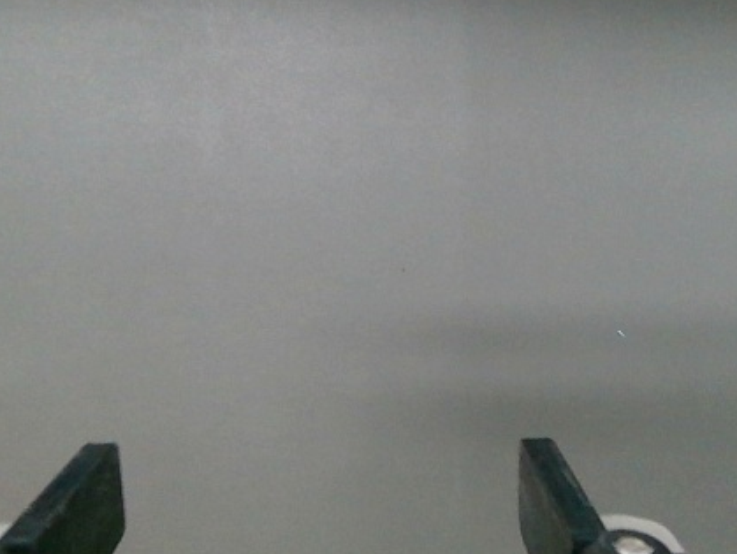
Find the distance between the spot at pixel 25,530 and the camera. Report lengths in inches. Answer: around 4.8 inches
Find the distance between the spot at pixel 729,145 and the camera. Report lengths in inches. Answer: around 21.6 inches
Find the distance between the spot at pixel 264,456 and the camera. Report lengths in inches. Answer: around 23.4 inches
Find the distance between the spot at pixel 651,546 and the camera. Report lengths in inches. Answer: around 4.4 inches
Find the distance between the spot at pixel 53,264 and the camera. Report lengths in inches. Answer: around 22.4 inches
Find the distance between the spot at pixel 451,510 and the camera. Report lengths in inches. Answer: around 23.7 inches
